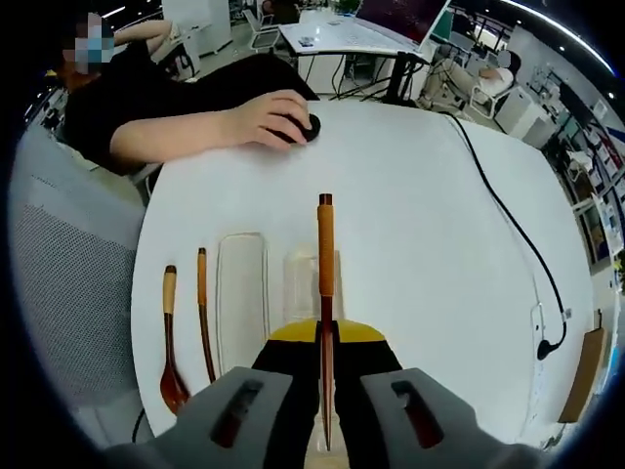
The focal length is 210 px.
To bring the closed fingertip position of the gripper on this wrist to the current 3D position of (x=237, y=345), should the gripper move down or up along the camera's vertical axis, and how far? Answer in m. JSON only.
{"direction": "down", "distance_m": 0.055}

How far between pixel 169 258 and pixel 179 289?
1.66 inches

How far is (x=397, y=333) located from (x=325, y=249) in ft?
0.43

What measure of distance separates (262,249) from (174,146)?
231mm

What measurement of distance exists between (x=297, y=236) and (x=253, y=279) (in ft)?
0.21

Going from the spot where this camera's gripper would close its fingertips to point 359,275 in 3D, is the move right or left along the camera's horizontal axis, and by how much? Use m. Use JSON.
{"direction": "right", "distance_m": 0.026}

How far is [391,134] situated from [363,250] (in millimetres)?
217

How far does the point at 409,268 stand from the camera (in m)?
0.21

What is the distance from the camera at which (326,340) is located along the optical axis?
10.6 cm

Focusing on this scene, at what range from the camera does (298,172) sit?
25.7 cm

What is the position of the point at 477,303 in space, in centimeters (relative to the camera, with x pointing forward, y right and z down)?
(19.1, 19.1, 9.2)

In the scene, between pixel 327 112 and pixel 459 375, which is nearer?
pixel 459 375

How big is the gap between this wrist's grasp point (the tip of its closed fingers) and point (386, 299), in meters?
0.09

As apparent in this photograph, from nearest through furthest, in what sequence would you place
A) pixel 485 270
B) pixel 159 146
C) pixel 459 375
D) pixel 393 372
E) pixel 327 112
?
pixel 393 372 < pixel 459 375 < pixel 485 270 < pixel 159 146 < pixel 327 112

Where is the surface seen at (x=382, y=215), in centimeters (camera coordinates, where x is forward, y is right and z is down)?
(23.6, 7.0, -1.6)

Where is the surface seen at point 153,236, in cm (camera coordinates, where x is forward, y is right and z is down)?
(20.3, -22.0, 1.0)

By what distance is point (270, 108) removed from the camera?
240 mm

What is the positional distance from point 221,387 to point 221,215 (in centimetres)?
20.8

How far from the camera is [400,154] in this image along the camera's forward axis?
0.941 ft

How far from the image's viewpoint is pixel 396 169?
27.2 cm

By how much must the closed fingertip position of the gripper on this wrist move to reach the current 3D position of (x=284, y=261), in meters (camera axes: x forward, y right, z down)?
(0.076, -0.049, -0.023)

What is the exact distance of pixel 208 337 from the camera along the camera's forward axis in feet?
0.53

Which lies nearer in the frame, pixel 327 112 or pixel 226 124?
pixel 226 124

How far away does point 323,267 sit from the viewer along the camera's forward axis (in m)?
0.12

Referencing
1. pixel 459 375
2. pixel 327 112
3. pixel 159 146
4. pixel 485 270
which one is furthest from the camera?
pixel 327 112

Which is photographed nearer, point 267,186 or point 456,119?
point 267,186

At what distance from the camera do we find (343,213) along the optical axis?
233 millimetres
